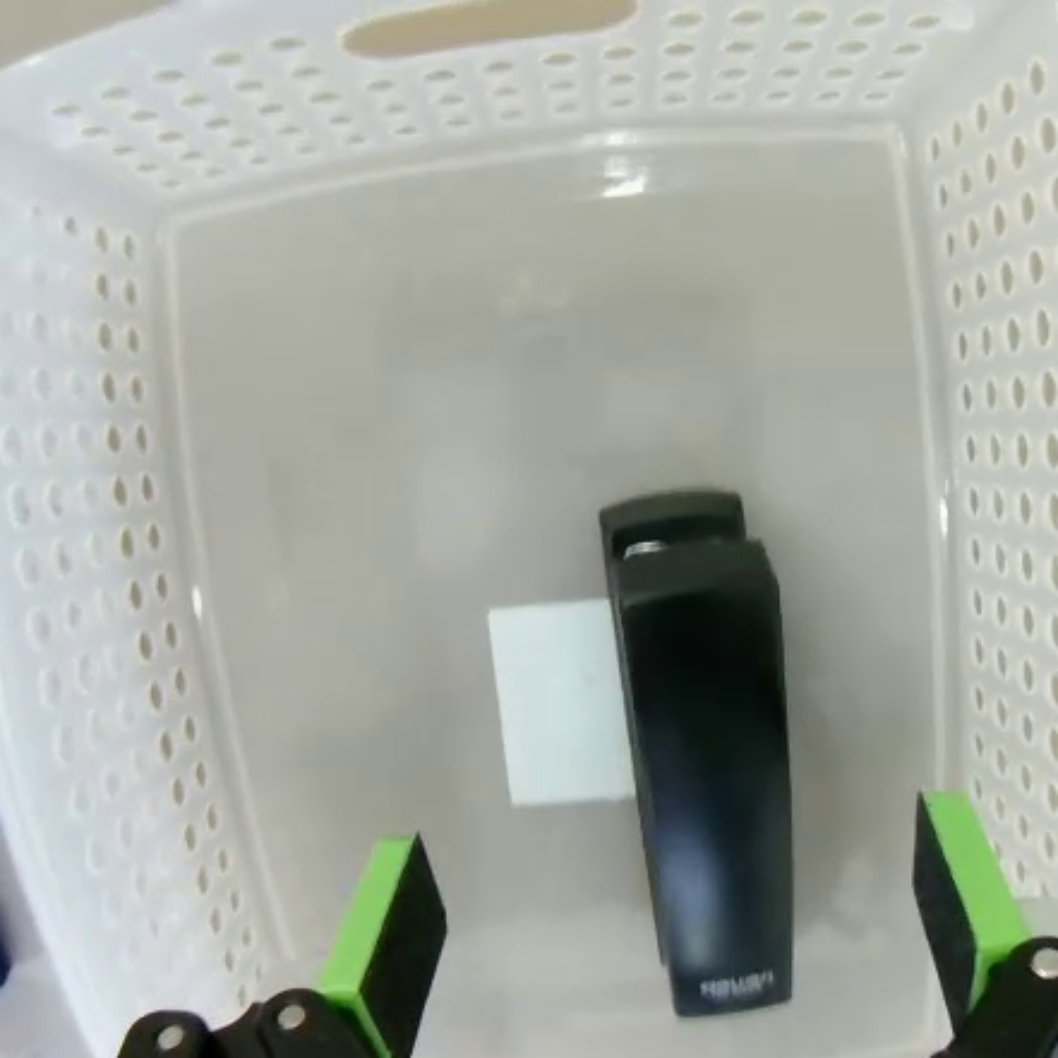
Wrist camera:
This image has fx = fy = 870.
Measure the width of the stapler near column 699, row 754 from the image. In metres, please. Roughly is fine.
0.03 metres
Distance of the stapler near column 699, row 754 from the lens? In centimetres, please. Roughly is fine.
15 centimetres
